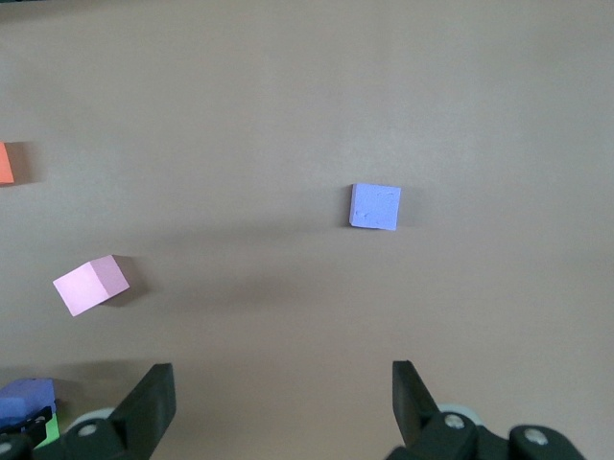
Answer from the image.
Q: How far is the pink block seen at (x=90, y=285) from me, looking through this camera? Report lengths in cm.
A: around 52.5 centimeters
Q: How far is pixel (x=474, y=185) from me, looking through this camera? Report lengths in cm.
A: around 55.6 centimeters
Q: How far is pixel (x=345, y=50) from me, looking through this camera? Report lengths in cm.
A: around 54.1 centimeters
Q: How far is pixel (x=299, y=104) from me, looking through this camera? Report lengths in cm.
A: around 55.1 centimeters
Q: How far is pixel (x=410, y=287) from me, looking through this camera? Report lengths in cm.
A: around 57.6 centimeters
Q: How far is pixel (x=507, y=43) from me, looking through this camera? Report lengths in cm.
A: around 53.3 centimeters
